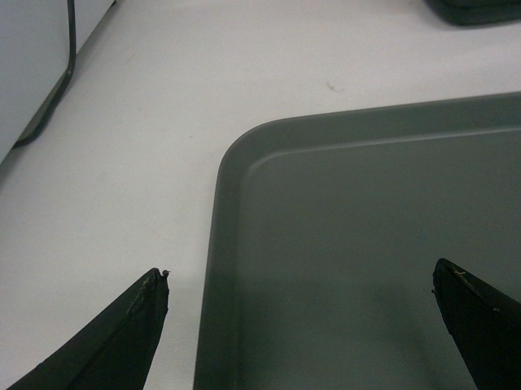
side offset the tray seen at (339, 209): 1.1 inches right
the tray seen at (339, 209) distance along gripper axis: 2.4 inches
